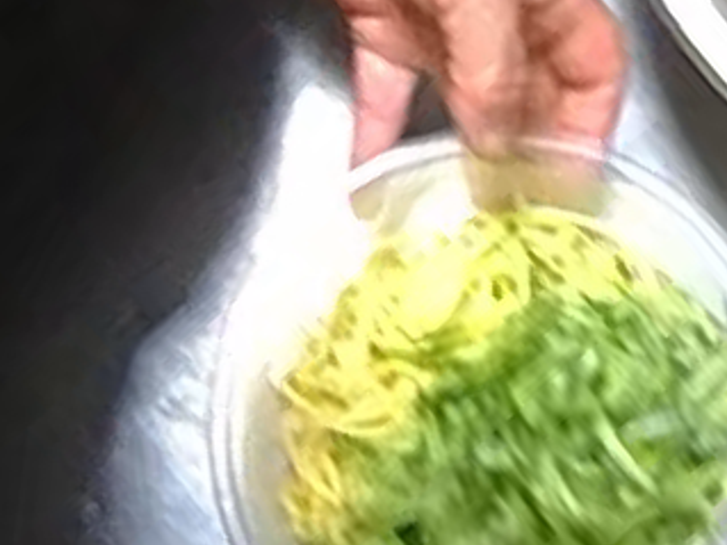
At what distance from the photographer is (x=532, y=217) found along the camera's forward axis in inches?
18.12

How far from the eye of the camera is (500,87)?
1.299 ft

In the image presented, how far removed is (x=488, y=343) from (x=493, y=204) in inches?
1.73

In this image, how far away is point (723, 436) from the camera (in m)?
0.427

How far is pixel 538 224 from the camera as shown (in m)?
0.461

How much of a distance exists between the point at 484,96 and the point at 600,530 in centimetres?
12.7

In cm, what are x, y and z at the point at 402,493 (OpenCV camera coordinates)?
(1.2, 6.4, 43.0)

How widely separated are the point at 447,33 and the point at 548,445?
0.392 feet

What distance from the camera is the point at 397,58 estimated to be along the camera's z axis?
444mm

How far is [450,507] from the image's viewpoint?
0.419 metres

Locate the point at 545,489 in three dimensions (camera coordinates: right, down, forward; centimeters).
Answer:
(5.1, 6.0, 41.2)

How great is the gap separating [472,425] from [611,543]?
52mm

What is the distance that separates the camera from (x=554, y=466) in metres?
0.414

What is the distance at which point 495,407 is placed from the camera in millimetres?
428

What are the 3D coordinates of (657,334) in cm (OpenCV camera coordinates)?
(8.7, 1.8, 43.3)

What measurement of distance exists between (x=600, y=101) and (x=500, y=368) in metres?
0.087

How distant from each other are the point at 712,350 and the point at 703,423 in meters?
0.022

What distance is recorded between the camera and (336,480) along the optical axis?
1.488 feet
